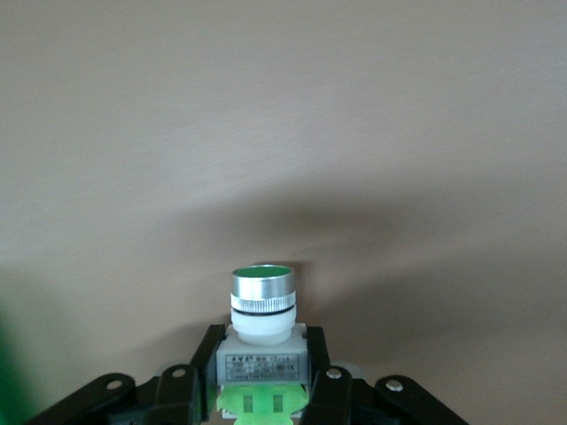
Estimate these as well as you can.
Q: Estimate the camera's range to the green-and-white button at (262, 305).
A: 13.6 cm
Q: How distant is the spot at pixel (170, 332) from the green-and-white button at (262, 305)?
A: 7.3 cm
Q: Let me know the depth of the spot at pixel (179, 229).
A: 17.5 cm
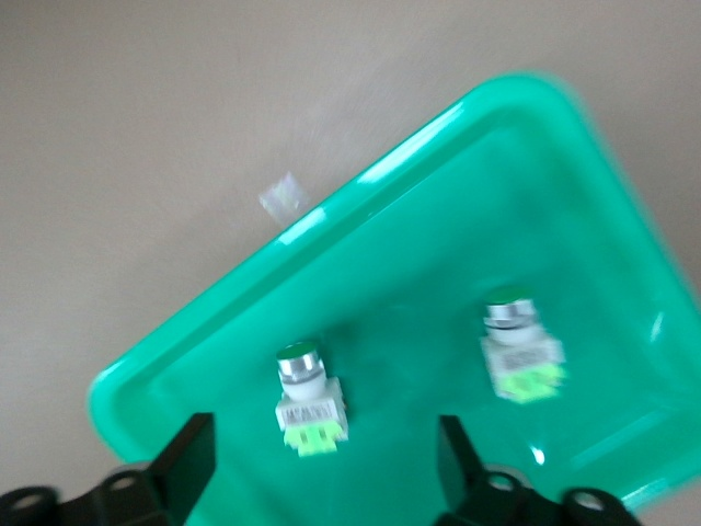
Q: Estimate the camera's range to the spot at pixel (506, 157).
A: 24.4 cm
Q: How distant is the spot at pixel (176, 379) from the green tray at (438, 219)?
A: 20.0 cm
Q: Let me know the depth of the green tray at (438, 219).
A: 25.3 cm
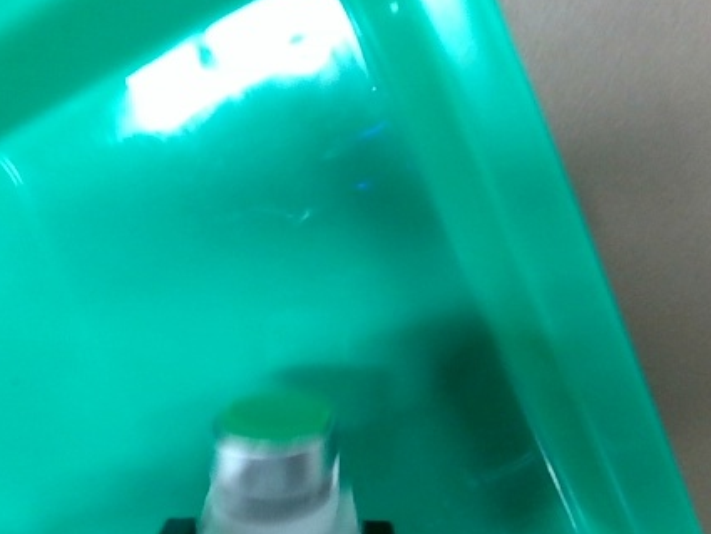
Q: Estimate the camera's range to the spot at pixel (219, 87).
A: 15.2 cm
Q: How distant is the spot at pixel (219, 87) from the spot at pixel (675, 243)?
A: 11.3 cm
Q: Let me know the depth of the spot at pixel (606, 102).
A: 15.1 cm
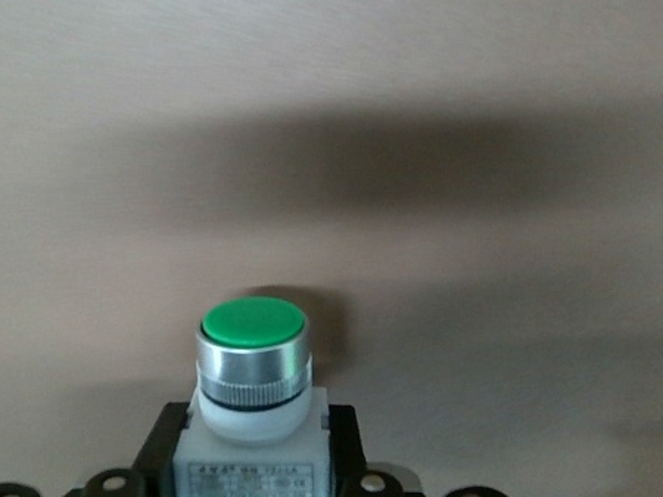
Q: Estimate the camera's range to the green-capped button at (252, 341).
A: 13.0 cm
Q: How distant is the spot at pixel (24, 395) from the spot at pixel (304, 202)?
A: 11.0 cm
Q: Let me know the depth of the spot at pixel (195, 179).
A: 15.3 cm
